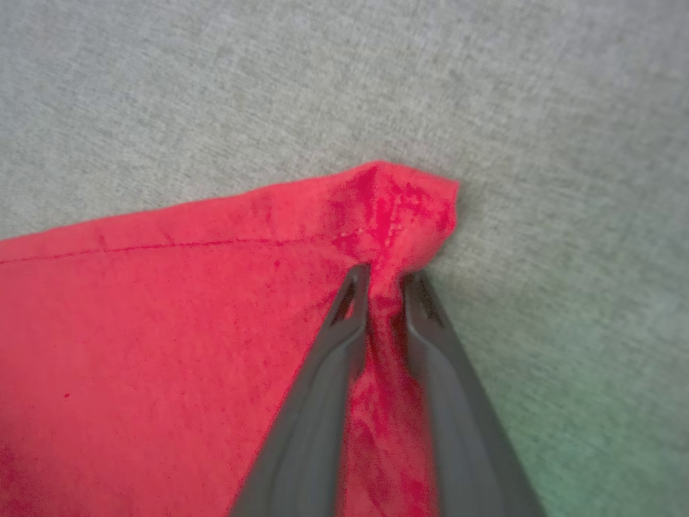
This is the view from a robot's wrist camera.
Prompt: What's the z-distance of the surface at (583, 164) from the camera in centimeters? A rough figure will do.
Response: 8 centimeters

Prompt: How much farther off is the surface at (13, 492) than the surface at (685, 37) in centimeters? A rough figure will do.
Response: 7 centimeters

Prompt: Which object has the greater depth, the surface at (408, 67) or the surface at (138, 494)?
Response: the surface at (138, 494)

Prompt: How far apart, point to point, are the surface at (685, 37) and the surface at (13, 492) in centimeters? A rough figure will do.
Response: 27 centimeters

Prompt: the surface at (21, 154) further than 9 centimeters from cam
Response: yes

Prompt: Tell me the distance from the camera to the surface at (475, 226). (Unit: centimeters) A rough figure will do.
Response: 9 centimeters

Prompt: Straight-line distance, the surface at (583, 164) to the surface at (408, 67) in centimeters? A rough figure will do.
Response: 5 centimeters

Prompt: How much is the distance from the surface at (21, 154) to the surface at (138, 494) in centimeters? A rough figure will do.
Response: 12 centimeters

